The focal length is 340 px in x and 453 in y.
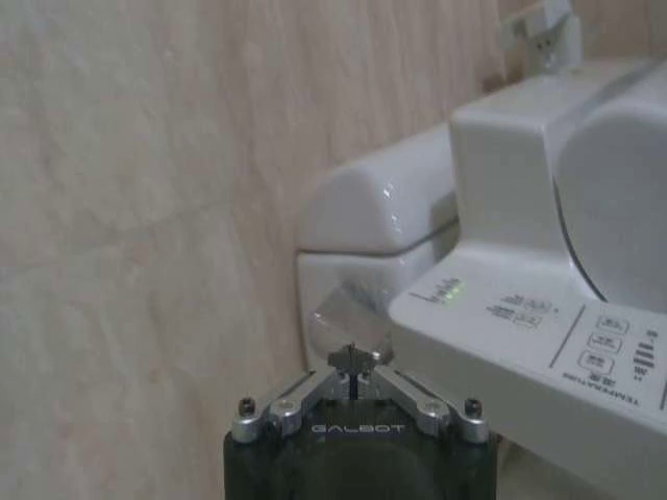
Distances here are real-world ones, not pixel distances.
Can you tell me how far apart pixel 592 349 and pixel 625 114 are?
0.336 ft

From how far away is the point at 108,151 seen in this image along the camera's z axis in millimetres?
273

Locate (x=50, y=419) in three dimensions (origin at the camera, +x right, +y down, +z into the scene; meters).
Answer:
(-0.209, 0.087, 0.240)

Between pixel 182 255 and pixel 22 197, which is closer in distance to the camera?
pixel 22 197

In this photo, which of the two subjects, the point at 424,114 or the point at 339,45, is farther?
the point at 424,114

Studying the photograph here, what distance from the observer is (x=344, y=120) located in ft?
1.438

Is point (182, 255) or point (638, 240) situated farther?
point (182, 255)

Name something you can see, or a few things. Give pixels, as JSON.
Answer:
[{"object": "silver lever", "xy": [349, 318]}]

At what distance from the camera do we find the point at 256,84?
0.361 metres

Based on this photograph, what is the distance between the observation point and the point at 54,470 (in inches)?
9.45

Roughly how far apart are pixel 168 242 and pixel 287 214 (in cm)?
12.5

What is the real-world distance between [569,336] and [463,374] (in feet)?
0.188

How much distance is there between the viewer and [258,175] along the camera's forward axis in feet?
1.170

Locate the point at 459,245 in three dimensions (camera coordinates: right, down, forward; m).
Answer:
(0.101, -0.008, 0.282)

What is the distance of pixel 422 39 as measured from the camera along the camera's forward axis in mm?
561

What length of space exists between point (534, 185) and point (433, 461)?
0.179m

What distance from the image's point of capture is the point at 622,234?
0.657 ft

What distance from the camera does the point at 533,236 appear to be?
23.8cm
